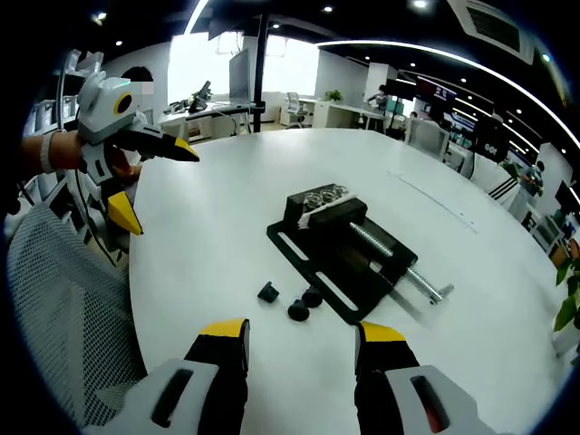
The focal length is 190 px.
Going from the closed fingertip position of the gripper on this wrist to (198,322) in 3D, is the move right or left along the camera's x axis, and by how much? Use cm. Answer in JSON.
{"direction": "left", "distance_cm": 9.4}

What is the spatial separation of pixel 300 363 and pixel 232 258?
5.09 inches

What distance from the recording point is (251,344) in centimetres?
13.4

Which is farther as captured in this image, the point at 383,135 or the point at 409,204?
the point at 383,135

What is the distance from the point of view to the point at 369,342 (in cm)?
7.8

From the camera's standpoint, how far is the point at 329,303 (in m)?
0.171

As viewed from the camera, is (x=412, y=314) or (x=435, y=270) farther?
(x=435, y=270)

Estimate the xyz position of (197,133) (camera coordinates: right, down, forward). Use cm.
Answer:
(-216.4, -207.0, 325.9)

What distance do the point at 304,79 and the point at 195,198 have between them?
5388mm

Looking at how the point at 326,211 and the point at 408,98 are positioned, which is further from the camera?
the point at 408,98

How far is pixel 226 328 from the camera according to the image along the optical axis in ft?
0.275

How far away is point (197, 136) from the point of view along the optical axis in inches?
128.18

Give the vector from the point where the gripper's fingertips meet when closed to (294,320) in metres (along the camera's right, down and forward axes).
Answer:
(-0.008, 0.016, 0.030)

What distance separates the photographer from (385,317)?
0.162 meters

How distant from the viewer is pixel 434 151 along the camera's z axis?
1.481 meters

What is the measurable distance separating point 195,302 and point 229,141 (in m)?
0.542

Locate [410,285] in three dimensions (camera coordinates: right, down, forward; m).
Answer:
(0.130, 0.063, 0.194)

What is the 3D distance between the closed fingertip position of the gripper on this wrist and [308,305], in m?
0.042

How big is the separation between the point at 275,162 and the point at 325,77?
218.13 inches

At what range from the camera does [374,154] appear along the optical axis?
1.879 ft

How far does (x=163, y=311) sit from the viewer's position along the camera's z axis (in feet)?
0.457

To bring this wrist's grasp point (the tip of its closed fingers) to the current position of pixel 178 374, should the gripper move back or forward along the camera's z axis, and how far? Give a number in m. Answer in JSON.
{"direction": "back", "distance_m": 0.080}

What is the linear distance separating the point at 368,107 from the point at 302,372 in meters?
4.762

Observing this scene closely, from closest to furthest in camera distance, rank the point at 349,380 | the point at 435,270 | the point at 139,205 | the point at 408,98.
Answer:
1. the point at 349,380
2. the point at 435,270
3. the point at 139,205
4. the point at 408,98

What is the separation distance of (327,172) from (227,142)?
35.8cm

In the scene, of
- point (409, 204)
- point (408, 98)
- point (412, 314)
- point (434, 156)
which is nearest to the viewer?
point (412, 314)

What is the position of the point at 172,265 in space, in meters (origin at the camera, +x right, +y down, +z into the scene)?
(-0.143, 0.039, 0.180)
